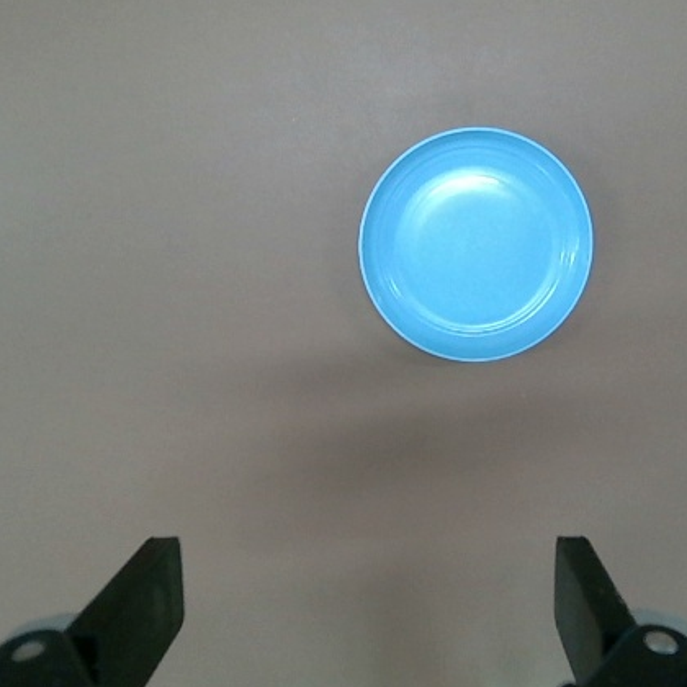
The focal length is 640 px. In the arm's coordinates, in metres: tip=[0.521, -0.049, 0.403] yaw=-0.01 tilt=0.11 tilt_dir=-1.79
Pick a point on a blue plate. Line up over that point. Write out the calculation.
Blue plate: at (476, 237)
Where the gripper would land: (409, 291)
Error right in the picture ≈ 0.060 m
Error up in the picture ≈ 0.046 m
Picture right, in the arm's axes = (cos(yaw), sin(yaw)) = (cos(-0.01), sin(-0.01)) = (1.000, -0.010)
Picture up, in the arm's axes = (-sin(yaw), cos(yaw)) = (0.010, 1.000)
Move = error right · picture right + error up · picture up = 0.060 · (1.000, -0.010) + 0.046 · (0.010, 1.000) = (0.060, 0.045) m
Goal = tip + move = (0.521, -0.049) + (0.060, 0.045) = (0.581, -0.004) m
Length of the move = √(0.060² + 0.045²) = 0.075 m
Lined up before the move (within 0.02 m)? 0.075 ≥ 0.02, so no
